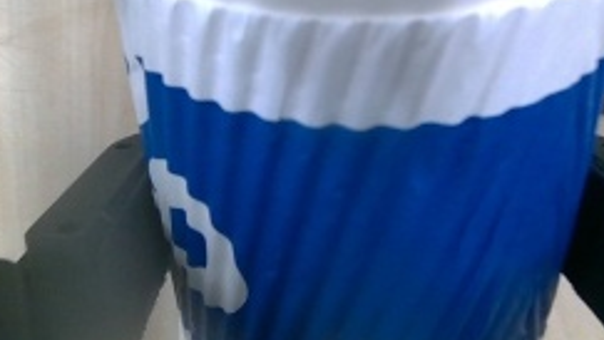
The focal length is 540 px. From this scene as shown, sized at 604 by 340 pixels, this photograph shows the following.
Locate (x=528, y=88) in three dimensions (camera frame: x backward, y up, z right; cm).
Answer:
(-4.5, 0.7, 1.9)

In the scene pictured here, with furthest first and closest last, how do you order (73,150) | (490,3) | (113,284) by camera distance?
(73,150) > (113,284) > (490,3)

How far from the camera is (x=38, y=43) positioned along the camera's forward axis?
8.22 inches

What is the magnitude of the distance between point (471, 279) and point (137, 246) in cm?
4.0

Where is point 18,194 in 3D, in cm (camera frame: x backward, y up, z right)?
(-20.8, -0.9, -10.8)

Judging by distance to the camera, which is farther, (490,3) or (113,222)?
(113,222)

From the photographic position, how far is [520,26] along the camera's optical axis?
4.2 cm

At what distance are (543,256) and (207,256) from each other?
39mm

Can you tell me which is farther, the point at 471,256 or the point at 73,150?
the point at 73,150

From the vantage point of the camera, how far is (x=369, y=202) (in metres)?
0.052

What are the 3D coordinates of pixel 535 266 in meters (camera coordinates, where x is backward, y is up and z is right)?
(-0.062, -0.011, 0.027)

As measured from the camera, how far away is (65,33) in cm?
20.9

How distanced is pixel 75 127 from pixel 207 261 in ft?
0.545

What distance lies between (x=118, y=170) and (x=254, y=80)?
34 mm

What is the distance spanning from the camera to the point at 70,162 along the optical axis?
0.683 ft

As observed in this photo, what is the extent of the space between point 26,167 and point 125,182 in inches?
6.34

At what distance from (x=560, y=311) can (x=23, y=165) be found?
21.6 centimetres

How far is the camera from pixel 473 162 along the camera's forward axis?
5.0cm

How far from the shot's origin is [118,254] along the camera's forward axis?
0.063m

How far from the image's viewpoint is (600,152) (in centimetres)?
7.2

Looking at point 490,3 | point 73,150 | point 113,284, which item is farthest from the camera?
point 73,150

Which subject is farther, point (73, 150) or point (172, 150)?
point (73, 150)

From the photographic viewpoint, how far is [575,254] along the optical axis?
0.252 feet
